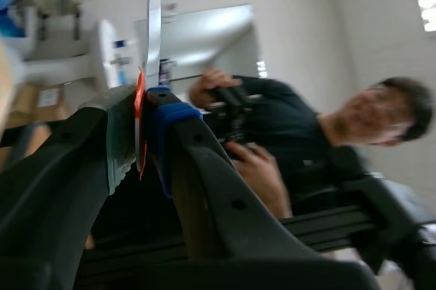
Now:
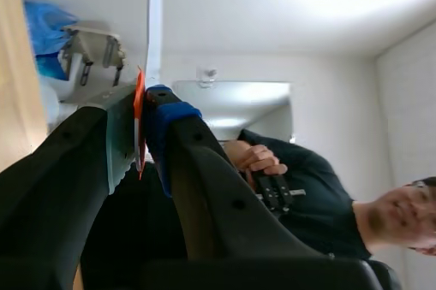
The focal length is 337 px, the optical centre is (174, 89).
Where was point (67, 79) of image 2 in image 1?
[24, 35]
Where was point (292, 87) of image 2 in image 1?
[255, 9]
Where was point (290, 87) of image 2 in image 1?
[253, 9]
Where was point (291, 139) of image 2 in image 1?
[259, 63]
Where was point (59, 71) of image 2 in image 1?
[13, 28]
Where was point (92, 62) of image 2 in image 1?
[47, 15]
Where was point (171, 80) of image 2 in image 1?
[133, 21]
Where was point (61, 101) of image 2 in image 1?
[24, 60]
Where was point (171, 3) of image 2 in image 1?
out of view
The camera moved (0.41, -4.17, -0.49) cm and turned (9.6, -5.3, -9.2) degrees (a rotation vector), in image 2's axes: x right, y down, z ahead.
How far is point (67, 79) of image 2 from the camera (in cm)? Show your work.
In image 1: (24, 35)
Lens distortion: small
Without the rotation = (24, 35) rotated by (-9.6, 5.3, 9.2) degrees = (68, 73)
Parallax in y = 73 - 79 = -6 px, too small to triangulate
Estimated depth ≈ 228.2 cm
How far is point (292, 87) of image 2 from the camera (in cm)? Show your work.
In image 1: (255, 9)
Lens distortion: small
Without the rotation = (255, 9) rotated by (-9.6, 5.3, 9.2) degrees = (294, 82)
Parallax in y = 82 - 87 = -5 px, too small to triangulate
Estimated depth ≈ 245.1 cm
